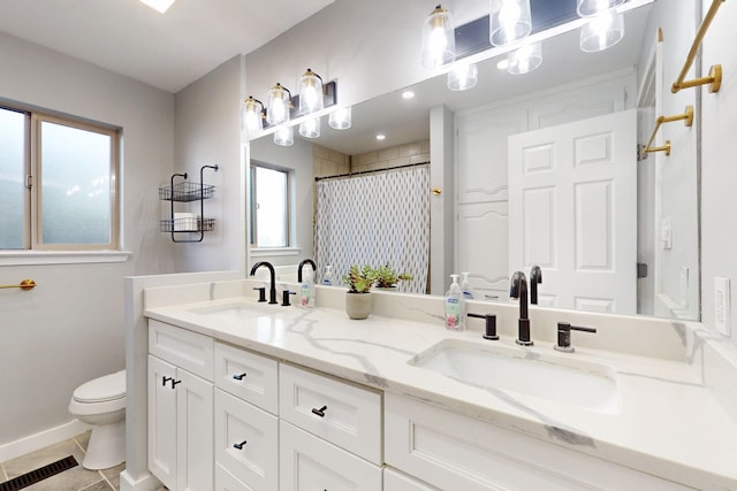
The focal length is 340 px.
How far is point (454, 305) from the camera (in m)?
1.224
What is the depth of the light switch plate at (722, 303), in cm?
69.9
